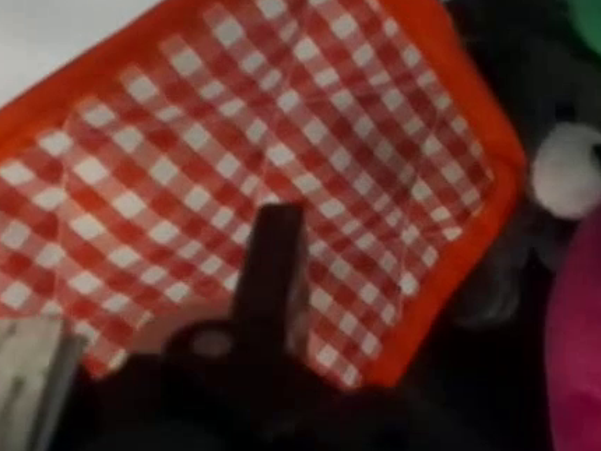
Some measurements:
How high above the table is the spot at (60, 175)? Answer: 8.9 cm.
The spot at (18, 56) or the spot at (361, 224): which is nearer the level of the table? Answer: The spot at (18, 56).
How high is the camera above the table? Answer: 22.8 cm.
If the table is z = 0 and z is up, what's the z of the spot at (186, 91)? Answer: 8.5 cm.
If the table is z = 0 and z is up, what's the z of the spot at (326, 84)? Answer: 7.3 cm.
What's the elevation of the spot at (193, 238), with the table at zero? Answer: 7.9 cm.
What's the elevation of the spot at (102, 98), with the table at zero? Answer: 9.0 cm.
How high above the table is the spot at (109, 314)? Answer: 8.4 cm.
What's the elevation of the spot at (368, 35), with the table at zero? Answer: 7.1 cm.
